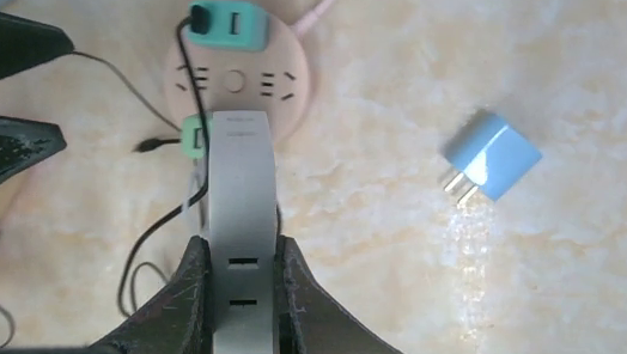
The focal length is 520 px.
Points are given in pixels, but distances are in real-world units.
Query: need distance pixel (292,257) to pixel (515,240)
Tell me briefly.
Result: Approximately 0.286 m.
Query: What's the z-distance of pixel (36,184) from the camera? Tell me briefly.
Result: Maybe 0.404 m.
Query: From the camera, how far is pixel (128,329)? Answer in a sentence.
Result: The camera is 0.083 m from pixel (128,329).
Query: Which object has the greater depth, pixel (577,46) or pixel (292,257)? Answer in a sentence.
Result: Pixel (577,46) is more distant.
Query: So how far away from us is pixel (382,346) in this picture? Answer in a sentence.
Result: That's 0.081 m.
Query: Taking depth into account, what's the distance between pixel (382,346) and pixel (36,184)? Tell me briefly.
Result: 0.402 m or so.
Query: Give me the depth of pixel (67,199). Tell me briefly.
Result: Close to 0.403 m.
Query: How far off is pixel (515,240) from whoever took this picture? Answer in a sentence.
Result: That's 0.373 m.
